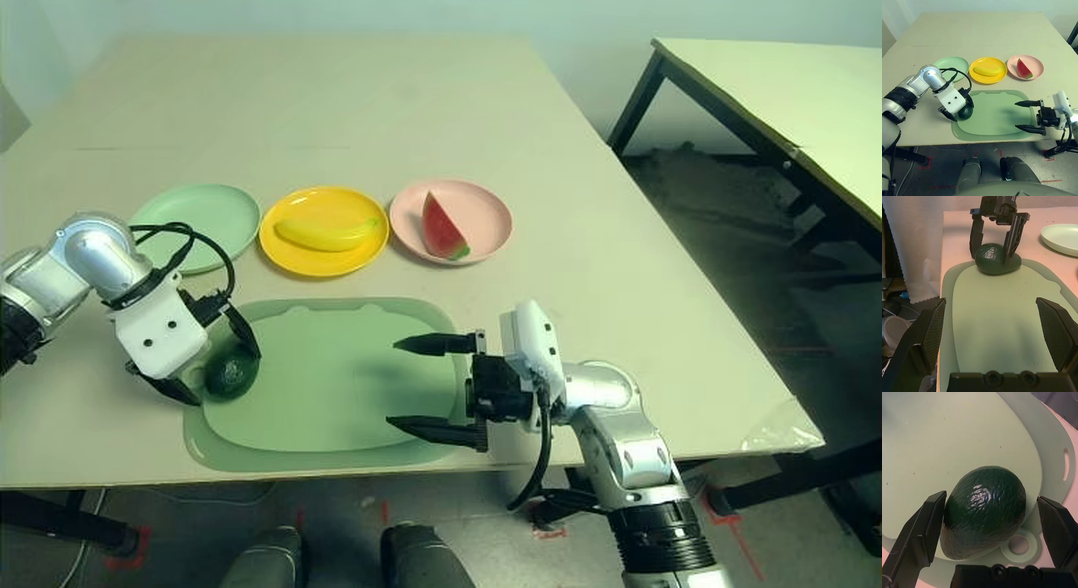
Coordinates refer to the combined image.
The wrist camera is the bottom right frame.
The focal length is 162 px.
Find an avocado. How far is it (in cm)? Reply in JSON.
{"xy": [982, 519], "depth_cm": 9.4}
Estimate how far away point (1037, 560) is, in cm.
15.9
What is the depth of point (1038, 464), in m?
0.149
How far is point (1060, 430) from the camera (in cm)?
14.2
